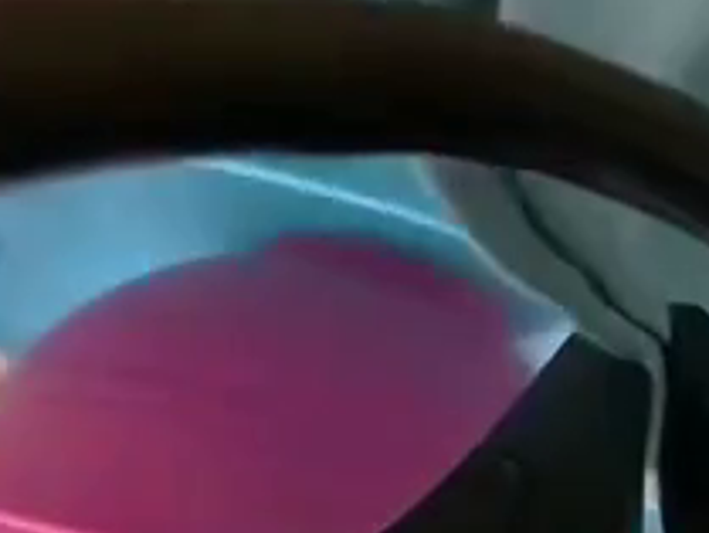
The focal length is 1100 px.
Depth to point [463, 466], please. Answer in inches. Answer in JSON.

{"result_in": 2.9}

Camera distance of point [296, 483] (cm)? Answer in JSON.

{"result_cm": 15.6}

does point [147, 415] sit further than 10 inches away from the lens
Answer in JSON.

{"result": false}

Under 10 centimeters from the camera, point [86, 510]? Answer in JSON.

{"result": false}

